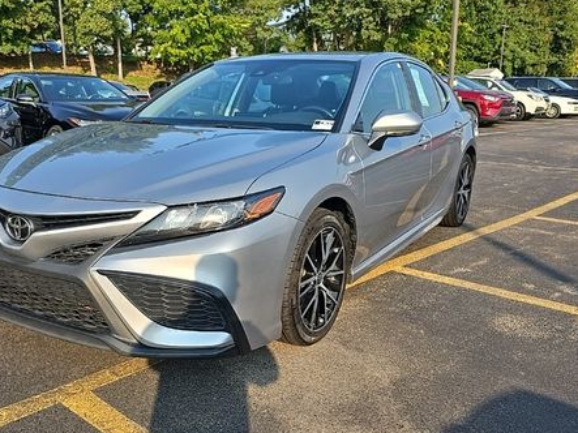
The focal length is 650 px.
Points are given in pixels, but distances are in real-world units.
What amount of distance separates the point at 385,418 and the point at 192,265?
1.06 m

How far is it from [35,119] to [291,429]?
8104 mm

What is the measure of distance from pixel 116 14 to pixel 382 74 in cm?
4349

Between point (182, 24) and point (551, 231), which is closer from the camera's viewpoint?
point (551, 231)

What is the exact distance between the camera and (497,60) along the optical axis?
51.5 metres

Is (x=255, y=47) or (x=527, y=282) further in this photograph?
(x=255, y=47)

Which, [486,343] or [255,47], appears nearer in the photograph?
[486,343]

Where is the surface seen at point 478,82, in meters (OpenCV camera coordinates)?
(6.10, -4.32, 21.46)

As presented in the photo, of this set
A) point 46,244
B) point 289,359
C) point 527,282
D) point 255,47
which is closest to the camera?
point 46,244

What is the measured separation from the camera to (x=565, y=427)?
2.77m

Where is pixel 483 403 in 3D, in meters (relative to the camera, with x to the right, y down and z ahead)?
(0.87, 0.84, 2.94)

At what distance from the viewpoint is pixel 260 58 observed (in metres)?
4.66

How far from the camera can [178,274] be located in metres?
2.60

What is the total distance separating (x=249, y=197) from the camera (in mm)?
2830

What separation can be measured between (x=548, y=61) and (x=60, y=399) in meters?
60.3

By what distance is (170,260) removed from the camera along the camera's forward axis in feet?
8.53

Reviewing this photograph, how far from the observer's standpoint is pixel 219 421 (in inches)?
105

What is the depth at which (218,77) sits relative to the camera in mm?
4481

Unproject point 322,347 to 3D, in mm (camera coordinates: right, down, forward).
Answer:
(179, 697, 3439)

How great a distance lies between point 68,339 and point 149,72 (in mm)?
48837

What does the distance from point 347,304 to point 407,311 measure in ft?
1.22

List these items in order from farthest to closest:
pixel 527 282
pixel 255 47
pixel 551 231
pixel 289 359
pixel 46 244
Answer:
pixel 255 47
pixel 551 231
pixel 527 282
pixel 289 359
pixel 46 244

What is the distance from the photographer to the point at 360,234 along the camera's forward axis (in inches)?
147
